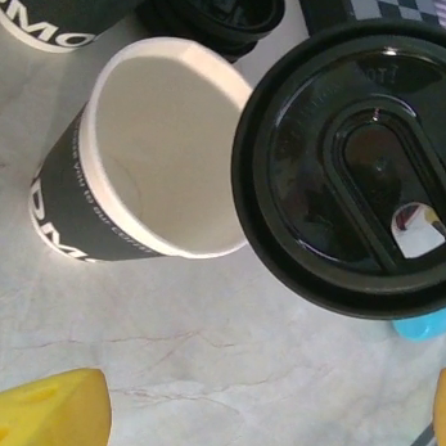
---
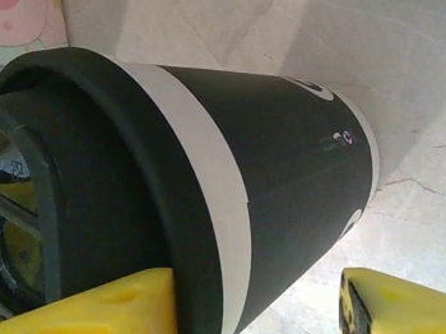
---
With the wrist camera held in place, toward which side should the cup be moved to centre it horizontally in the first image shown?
Right.
